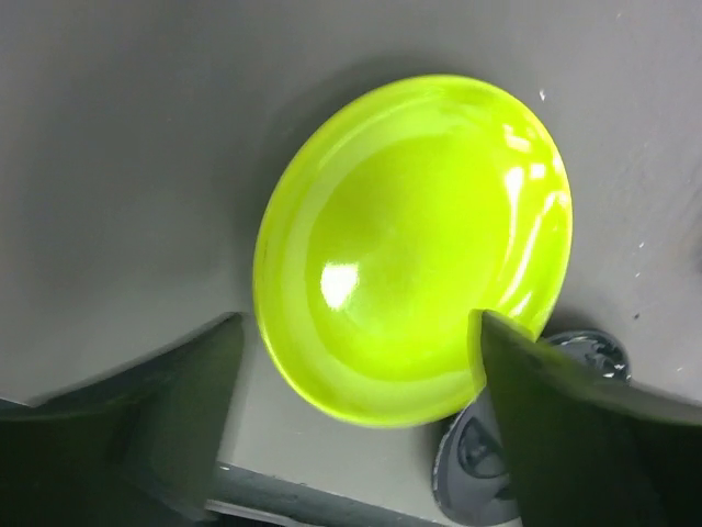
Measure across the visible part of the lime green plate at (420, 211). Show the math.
True span ≈ 14.8 cm
Opposite edges: (283, 374), (539, 123)
Span in the image = √((539 − 283)² + (374 − 123)²) = 359 px
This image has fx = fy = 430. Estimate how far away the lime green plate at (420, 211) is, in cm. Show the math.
Depth = focal length × true span ÷ span in the image = 430 × 14.8 ÷ 359 = 17.7 cm
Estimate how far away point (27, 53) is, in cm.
12.1
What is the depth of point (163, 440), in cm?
9.1
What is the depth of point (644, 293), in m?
0.278
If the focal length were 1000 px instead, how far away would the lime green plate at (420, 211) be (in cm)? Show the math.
Depth = focal length × true span ÷ span in the image = 1000 × 14.8 ÷ 359 = 41.2 cm
